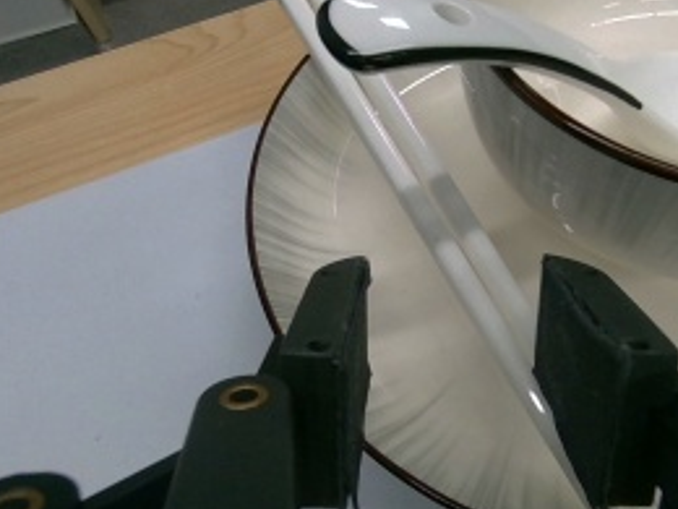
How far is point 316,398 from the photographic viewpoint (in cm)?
7.5

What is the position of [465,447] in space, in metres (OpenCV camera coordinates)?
(0.027, 0.041, 0.117)

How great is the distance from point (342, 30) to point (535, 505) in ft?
0.285

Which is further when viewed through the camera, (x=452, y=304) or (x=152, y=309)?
(x=152, y=309)

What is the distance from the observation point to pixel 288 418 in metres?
0.067

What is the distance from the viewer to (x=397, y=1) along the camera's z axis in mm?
90

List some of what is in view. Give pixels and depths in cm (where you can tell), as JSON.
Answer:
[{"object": "plate", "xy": [301, 181], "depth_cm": 15.7}, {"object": "white chopsticks", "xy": [436, 204]}]

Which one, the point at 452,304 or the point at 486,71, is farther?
the point at 452,304

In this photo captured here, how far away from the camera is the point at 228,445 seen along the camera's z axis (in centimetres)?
6.3

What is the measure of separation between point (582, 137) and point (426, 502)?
0.090 m

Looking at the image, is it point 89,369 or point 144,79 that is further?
point 144,79

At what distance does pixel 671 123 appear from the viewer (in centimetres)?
13.5

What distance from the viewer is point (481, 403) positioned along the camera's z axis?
128 millimetres

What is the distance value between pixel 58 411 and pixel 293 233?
0.080 meters

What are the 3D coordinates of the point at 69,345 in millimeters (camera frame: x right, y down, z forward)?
(-76, 26, 169)

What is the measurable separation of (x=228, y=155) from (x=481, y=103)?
0.108 meters

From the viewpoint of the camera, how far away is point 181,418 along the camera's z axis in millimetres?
152

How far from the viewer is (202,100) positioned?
243 millimetres
